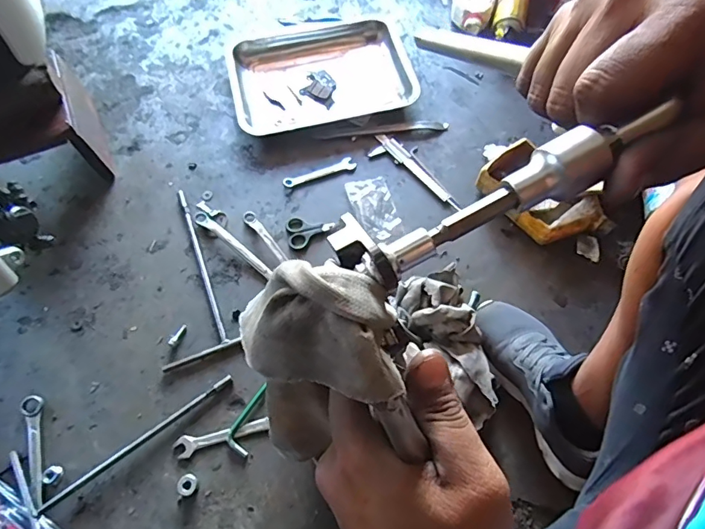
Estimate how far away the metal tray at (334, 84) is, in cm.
96.0
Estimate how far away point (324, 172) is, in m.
0.86
